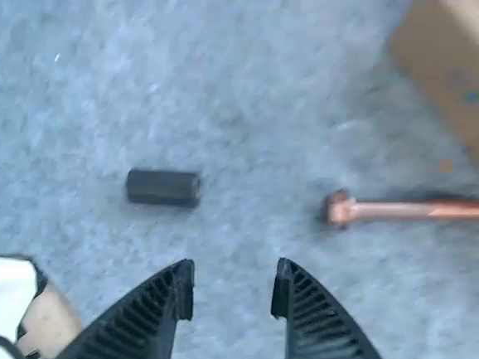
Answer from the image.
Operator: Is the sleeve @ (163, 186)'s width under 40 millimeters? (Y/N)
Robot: Y.
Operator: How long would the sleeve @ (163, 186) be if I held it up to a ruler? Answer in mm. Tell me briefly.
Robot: Physically, the sleeve @ (163, 186) is about 35 millimeters in length.
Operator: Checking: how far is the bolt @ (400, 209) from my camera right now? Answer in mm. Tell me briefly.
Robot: From the viewpoint of this photo, the bolt @ (400, 209) is 172 millimeters away.
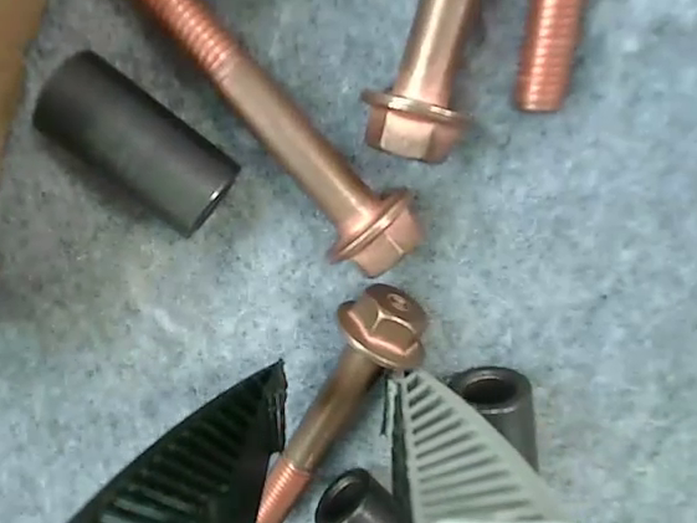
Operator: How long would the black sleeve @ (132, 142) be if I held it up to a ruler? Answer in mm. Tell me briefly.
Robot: Physically, the black sleeve @ (132, 142) is about 35 millimeters in length.
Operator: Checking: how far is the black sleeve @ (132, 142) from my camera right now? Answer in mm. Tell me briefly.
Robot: From the viewpoint of this photo, the black sleeve @ (132, 142) is 98 millimeters away.
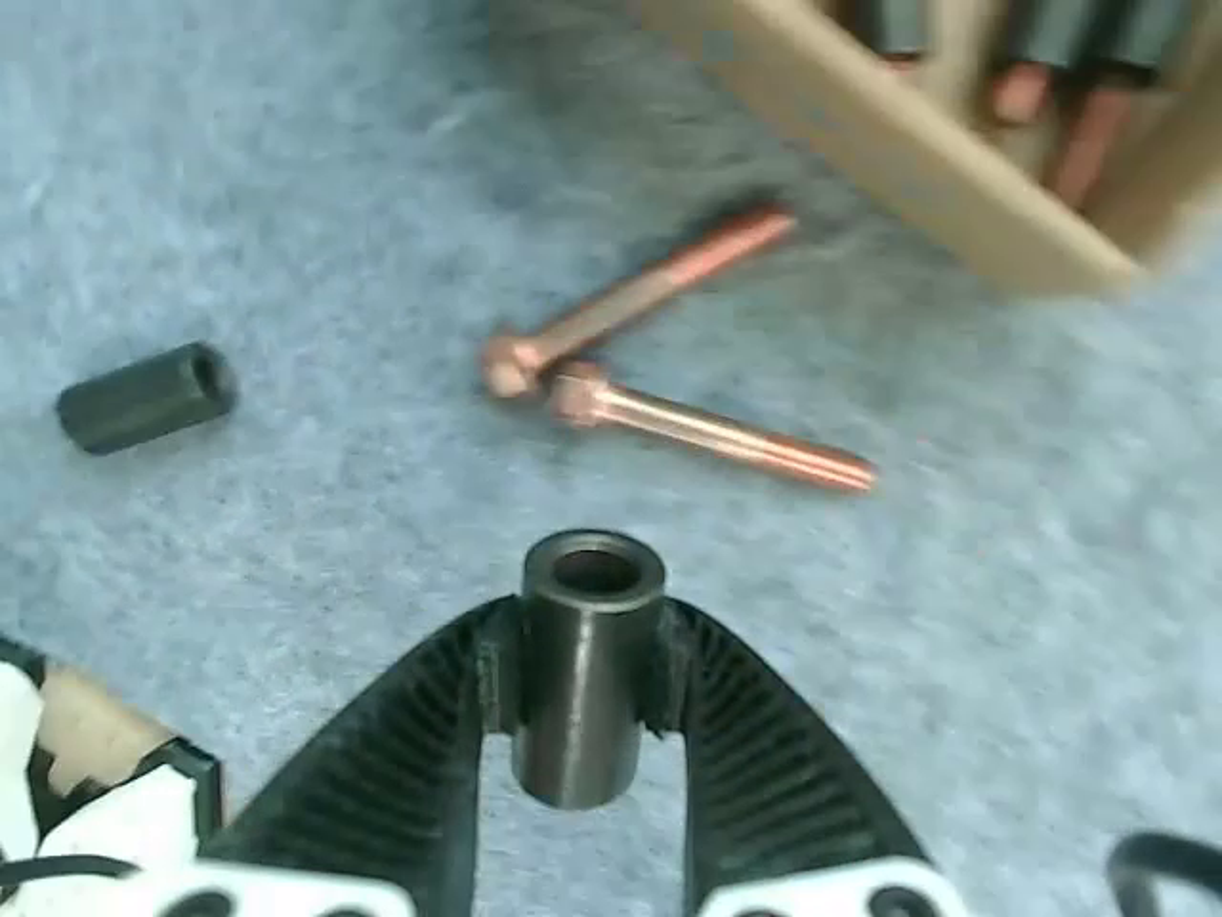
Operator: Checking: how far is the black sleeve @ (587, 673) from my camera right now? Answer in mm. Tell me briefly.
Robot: From the viewpoint of this photo, the black sleeve @ (587, 673) is 112 millimeters away.
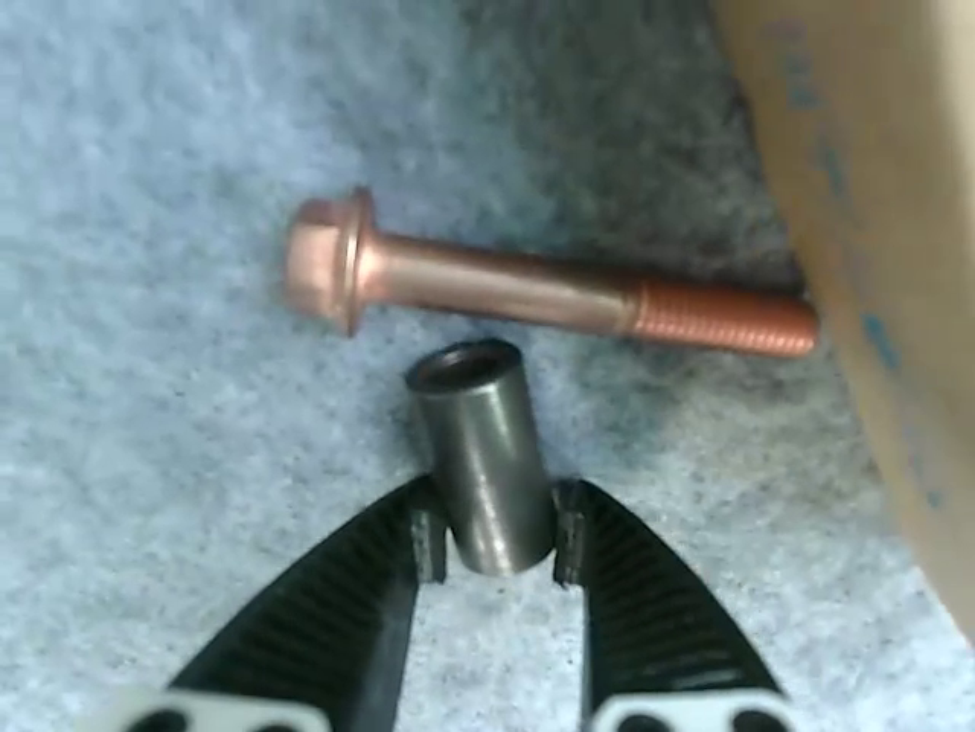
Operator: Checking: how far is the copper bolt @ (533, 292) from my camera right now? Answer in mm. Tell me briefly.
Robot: From the viewpoint of this photo, the copper bolt @ (533, 292) is 94 millimeters away.
